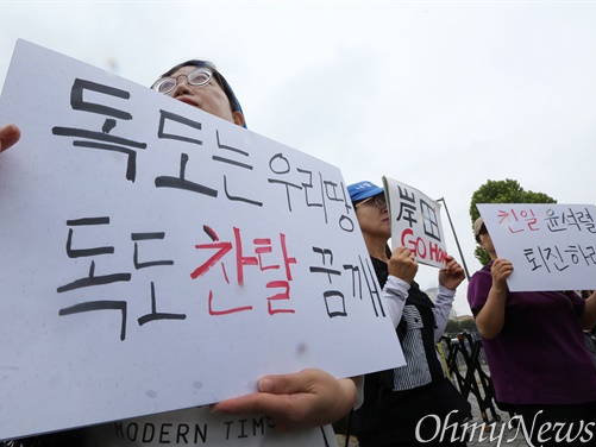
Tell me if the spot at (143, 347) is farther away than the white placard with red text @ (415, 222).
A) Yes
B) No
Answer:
B)
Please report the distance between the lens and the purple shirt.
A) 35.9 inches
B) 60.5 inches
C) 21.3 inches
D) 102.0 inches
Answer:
B)
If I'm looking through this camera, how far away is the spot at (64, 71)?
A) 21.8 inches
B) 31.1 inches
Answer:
B)
